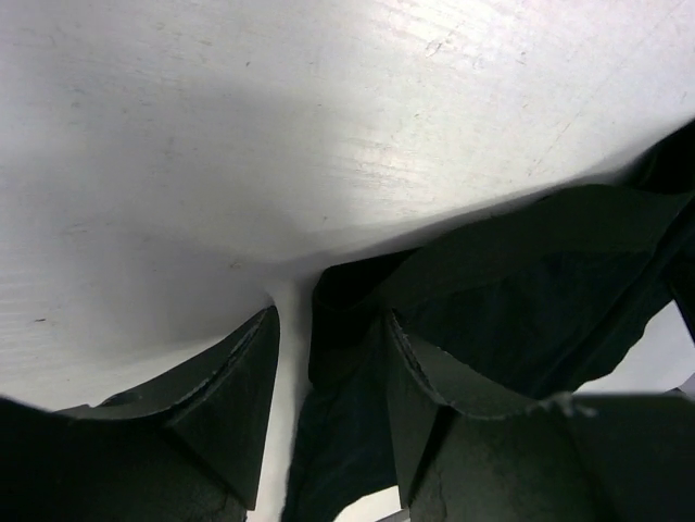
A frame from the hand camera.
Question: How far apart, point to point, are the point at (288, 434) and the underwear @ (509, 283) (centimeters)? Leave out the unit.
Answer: 12.9

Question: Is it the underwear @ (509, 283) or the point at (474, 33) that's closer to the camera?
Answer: point at (474, 33)

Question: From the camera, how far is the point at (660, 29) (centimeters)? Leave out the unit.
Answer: 15.8

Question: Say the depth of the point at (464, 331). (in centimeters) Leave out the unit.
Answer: 20.6

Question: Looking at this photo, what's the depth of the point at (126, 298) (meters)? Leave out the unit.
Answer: 0.119

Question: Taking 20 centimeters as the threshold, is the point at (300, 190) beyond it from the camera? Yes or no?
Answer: No.

